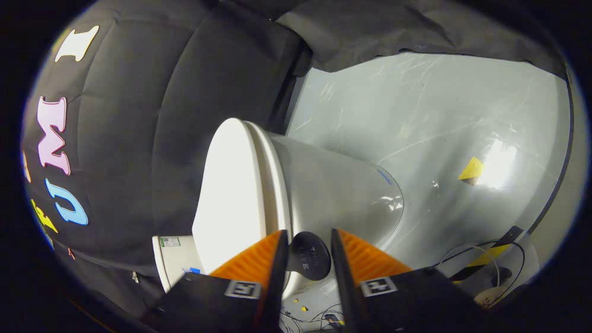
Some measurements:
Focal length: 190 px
the spot at pixel column 279, row 57 depth (from camera): 0.69 meters
the spot at pixel column 302, row 57 depth: 0.77 meters
distance from the black booth wall @ column 161, row 130 to the spot at pixel column 429, row 250: 0.95 meters
pale grey floor pixel: column 434, row 112
